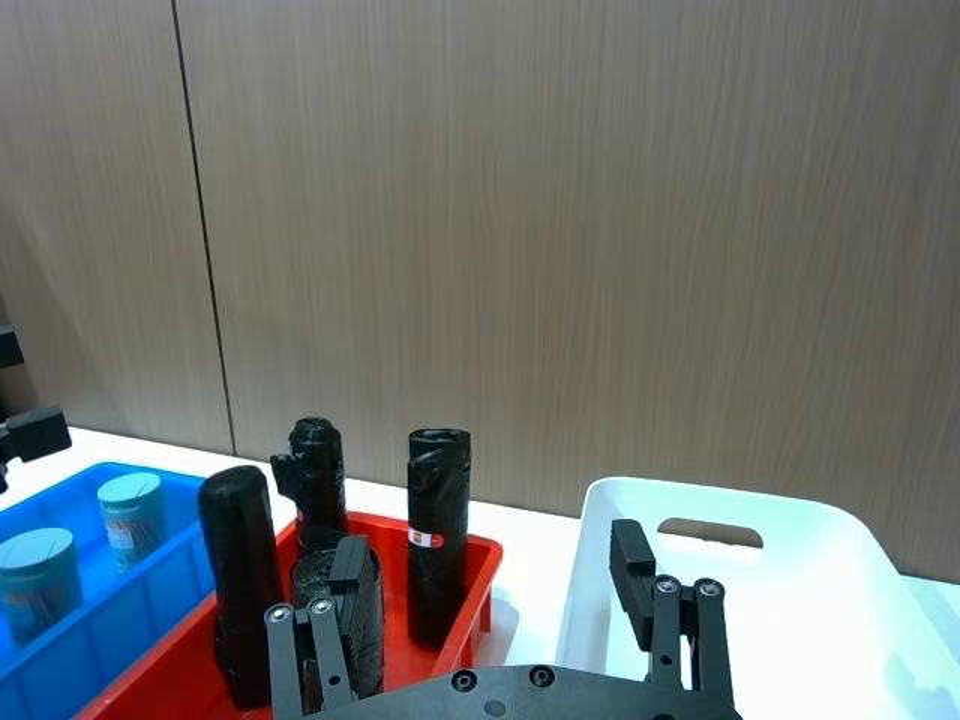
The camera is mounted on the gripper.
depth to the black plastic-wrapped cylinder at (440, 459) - 0.412 m
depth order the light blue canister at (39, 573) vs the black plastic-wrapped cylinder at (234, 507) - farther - the light blue canister
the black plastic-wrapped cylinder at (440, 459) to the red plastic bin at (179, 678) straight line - 0.210 m
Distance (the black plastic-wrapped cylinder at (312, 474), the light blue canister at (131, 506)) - 0.180 m
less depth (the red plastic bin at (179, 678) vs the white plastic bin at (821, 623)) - the red plastic bin
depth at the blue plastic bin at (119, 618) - 0.412 m
